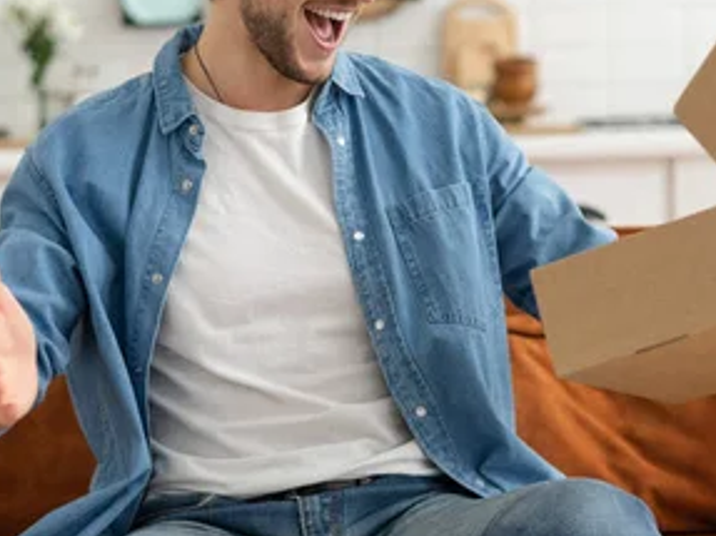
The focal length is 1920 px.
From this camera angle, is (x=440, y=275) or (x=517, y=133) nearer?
(x=440, y=275)

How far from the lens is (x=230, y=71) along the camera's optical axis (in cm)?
212

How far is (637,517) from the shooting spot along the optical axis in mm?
1767

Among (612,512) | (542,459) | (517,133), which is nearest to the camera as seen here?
(612,512)

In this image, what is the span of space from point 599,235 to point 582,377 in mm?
513

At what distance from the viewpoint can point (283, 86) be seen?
6.94 feet

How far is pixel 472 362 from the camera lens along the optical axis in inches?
80.2

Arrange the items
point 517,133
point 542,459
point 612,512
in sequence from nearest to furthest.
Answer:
1. point 612,512
2. point 542,459
3. point 517,133

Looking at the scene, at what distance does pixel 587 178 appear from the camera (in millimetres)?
3852

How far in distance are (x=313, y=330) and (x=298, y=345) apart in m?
0.02

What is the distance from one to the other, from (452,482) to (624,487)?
336mm

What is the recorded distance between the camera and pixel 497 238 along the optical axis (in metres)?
2.16

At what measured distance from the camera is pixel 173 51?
84.1 inches

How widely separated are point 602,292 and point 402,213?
0.51 meters

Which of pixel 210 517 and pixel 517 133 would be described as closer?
pixel 210 517

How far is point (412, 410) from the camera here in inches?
79.5

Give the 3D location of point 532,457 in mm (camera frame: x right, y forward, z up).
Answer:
(187, 2054, -203)

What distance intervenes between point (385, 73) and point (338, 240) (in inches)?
9.2

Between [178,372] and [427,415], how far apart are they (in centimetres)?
27

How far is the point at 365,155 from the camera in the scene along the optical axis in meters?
2.10

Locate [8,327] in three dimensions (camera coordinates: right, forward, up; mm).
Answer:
(-308, 1719, -53)

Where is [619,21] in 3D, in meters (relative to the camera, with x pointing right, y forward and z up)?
(0.72, 5.27, 0.68)

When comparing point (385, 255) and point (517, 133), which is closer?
point (385, 255)
